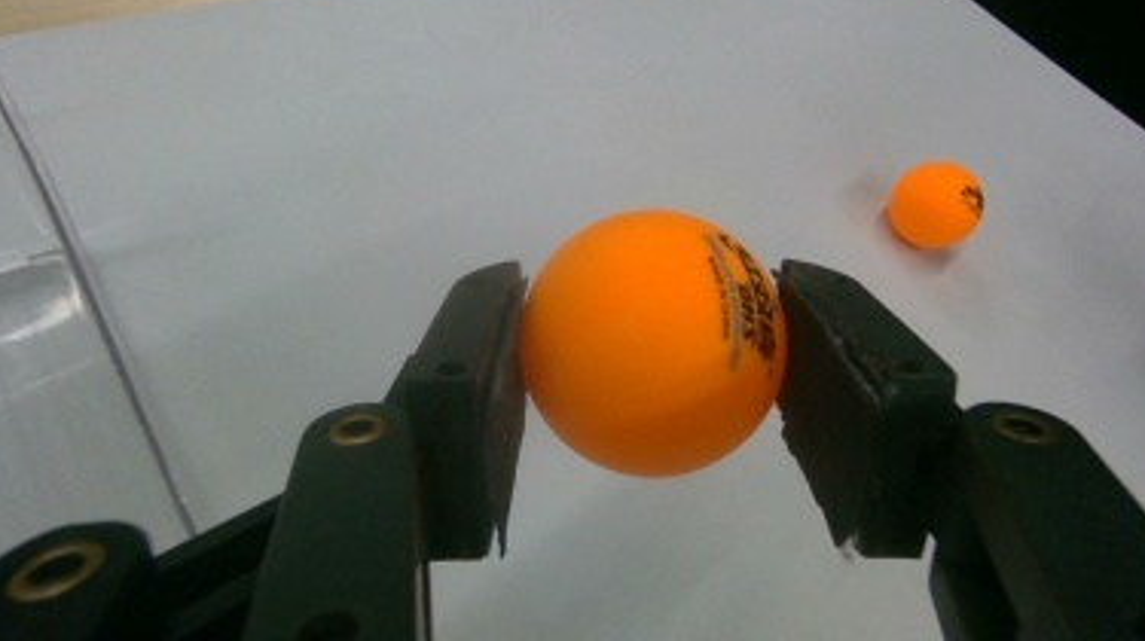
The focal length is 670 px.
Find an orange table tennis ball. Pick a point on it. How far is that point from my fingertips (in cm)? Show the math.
Where the fingertips would meet: pixel (643, 318), depth: about 11.4 cm
Orange table tennis ball: pixel (651, 328), depth: about 7.4 cm
Forward = object depth - fingertip depth = 7.4 - 11.4 = -4.0 cm
Right of the fingertips: about -0.2 cm
Down from the fingertips: about -0.2 cm
Straight-line distance = sqrt(forward^2 + right^2 + down^2) = sqrt((-4.0)^2 + (-0.2)^2 + (-0.2)^2) = 4.0 cm
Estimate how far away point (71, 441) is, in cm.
18.2
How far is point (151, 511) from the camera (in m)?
0.18
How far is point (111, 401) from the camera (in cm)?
19.1
